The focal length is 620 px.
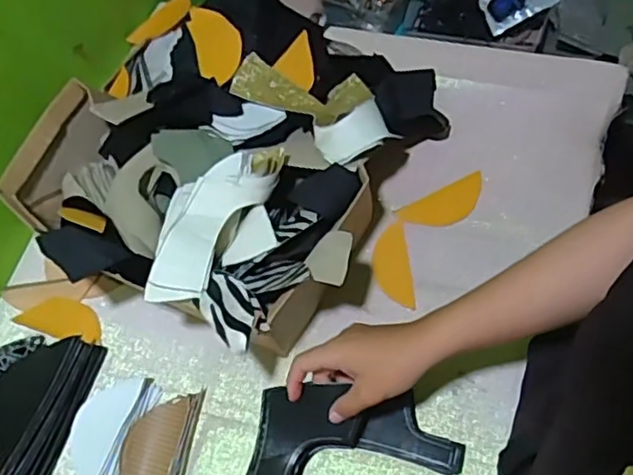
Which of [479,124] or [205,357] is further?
[479,124]

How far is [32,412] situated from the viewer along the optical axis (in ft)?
1.981

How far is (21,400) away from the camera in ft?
2.028

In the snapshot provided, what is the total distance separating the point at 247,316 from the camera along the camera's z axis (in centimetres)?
53.9

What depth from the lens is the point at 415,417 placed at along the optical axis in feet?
1.880

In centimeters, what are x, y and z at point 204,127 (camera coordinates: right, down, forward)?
(-10.8, -10.7, 64.6)

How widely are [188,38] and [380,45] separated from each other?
22.7cm

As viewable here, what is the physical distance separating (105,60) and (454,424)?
610mm

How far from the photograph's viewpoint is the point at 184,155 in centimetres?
65.8

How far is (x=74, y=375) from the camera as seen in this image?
24.89 inches

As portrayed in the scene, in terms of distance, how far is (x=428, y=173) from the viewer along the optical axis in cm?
71.0

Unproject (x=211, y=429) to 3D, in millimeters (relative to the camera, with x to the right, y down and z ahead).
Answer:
(-101, 190, 606)

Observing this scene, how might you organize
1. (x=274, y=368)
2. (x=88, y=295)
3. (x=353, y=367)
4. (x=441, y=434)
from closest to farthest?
(x=353, y=367) → (x=441, y=434) → (x=274, y=368) → (x=88, y=295)

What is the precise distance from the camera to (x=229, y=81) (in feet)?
2.221

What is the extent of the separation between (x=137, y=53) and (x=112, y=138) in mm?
167

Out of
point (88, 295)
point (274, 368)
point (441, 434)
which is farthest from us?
point (88, 295)

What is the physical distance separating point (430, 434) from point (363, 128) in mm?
299

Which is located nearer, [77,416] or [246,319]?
[246,319]

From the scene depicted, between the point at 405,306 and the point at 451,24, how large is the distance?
1.554 ft

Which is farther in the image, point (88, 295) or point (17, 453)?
point (88, 295)

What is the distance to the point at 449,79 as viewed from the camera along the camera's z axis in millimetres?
753

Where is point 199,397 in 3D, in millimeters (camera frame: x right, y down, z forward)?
(-114, 162, 619)

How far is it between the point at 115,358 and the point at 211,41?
35.6 centimetres
